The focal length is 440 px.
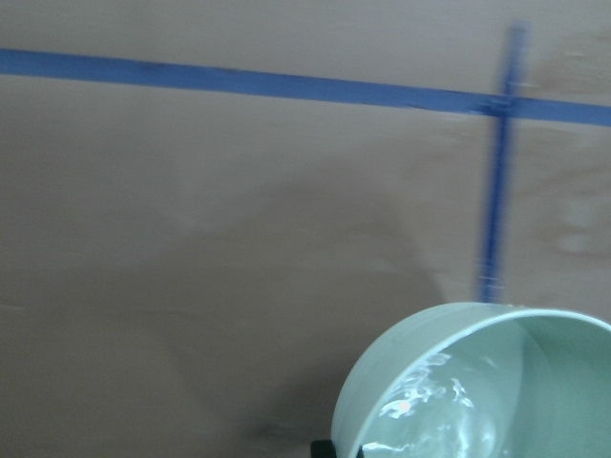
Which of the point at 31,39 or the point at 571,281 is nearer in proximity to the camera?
the point at 31,39

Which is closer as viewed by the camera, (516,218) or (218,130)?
(218,130)

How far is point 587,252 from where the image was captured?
0.228 meters

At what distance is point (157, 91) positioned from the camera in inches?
7.18

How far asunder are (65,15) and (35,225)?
8.4 centimetres

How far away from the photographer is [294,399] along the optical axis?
0.670 feet

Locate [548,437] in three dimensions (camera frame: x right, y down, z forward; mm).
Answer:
(105, 89, 191)

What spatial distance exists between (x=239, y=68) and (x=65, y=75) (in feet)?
0.224

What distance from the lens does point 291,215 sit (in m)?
0.197

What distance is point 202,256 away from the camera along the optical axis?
0.192m

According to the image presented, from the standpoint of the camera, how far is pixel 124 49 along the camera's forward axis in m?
0.178

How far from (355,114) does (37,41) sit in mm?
132

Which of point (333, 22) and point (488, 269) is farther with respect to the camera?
point (488, 269)

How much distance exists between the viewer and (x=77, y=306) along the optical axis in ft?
0.604

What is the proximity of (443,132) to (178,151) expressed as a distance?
0.395ft

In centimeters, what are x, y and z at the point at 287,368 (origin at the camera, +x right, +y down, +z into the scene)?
(-0.8, 6.3, 20.3)

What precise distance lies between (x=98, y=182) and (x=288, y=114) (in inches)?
3.27

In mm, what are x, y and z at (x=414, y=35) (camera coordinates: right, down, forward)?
(49, -89, 201)

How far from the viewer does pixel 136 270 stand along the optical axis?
0.618ft

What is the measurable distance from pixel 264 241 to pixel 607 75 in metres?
0.189

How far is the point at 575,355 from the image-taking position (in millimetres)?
179
